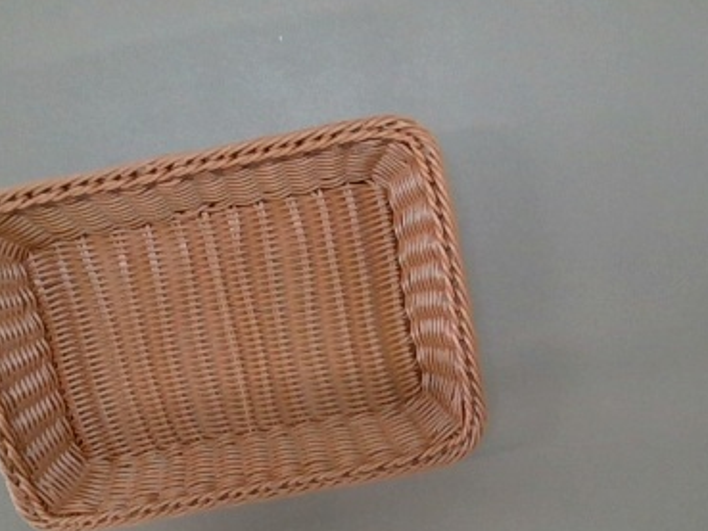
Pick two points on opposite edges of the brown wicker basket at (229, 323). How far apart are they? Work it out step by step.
Actual size ≈ 23.8 cm
Edges: (181, 155), (246, 498)
Size in pixels = sqrt((246 - 181)^2 + (498 - 155)^2) = 349 px
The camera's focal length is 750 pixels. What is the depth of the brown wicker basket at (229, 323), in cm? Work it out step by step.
Distance from the camera = focal length * actual size / size in pixels = 750 * 23.8 / 349 = 51.1 cm
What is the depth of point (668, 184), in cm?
55.0
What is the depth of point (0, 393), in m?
0.517
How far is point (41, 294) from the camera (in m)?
0.553
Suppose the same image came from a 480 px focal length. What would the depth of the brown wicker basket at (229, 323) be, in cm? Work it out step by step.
Distance from the camera = focal length * actual size / size in pixels = 480 * 23.8 / 349 = 32.7 cm
